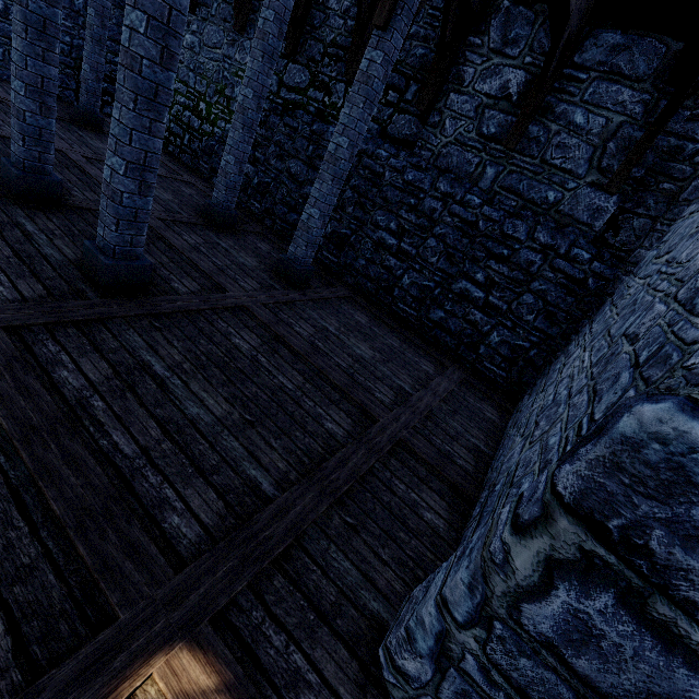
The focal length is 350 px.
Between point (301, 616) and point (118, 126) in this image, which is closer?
point (301, 616)

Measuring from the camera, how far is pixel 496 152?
6789 millimetres

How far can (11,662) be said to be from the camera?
5.15ft

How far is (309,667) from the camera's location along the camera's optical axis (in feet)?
6.64

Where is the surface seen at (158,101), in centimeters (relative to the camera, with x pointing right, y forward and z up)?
(-187, 342, 243)

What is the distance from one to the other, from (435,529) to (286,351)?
2.77 metres

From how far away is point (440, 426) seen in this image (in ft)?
16.1

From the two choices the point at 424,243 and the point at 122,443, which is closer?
the point at 122,443

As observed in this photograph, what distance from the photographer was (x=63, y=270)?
406 cm

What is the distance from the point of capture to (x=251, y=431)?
130 inches

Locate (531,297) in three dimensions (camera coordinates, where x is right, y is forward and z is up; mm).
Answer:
(3388, 6512, 967)

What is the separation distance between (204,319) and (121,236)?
4.14 ft

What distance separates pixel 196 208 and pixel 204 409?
6608mm

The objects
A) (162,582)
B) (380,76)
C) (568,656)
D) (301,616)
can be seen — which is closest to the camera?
(568,656)

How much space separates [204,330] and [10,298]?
69.6 inches

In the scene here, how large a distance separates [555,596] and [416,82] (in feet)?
29.6

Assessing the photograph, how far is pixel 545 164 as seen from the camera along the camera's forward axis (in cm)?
641

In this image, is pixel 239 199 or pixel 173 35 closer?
pixel 173 35

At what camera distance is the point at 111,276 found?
402 centimetres

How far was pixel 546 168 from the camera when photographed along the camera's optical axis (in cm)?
641

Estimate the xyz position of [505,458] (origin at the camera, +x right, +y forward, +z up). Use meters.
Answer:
(1.85, 4.15, -1.29)

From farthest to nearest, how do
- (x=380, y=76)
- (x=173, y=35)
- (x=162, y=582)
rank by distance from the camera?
(x=380, y=76)
(x=173, y=35)
(x=162, y=582)

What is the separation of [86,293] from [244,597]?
3.59 meters
